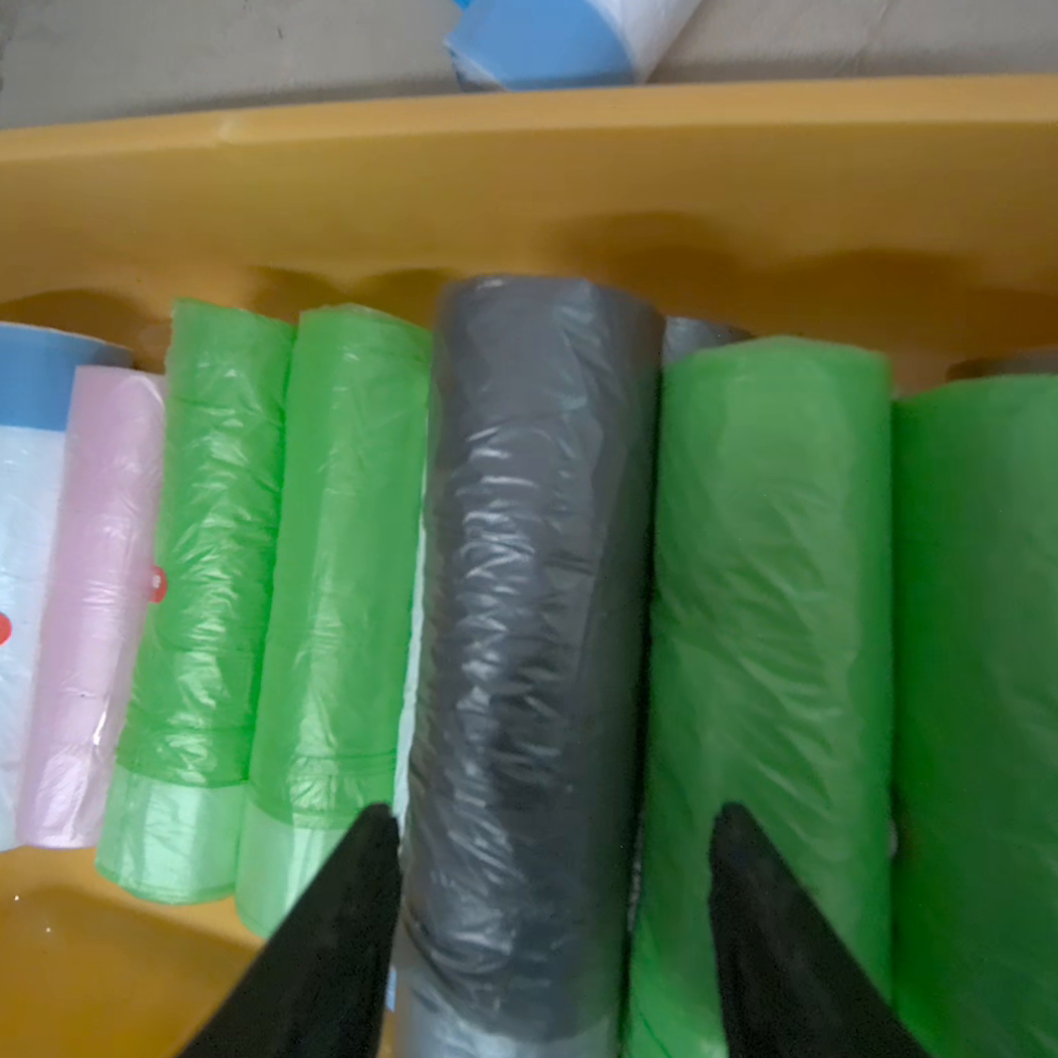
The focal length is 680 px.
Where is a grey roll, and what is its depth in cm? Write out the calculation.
Pixel: (527, 558)
Opposite edges: (418, 677), (639, 690)
Apparent span = √((639 − 418)² + (690 − 677)²) = 221 px
Real span ≈ 4.1 cm
Depth = focal length × real span / apparent span = 680 × 4.1 / 221 = 12.6 cm
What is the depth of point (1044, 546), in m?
0.10
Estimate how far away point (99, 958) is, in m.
0.22
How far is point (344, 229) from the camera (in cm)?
18.8
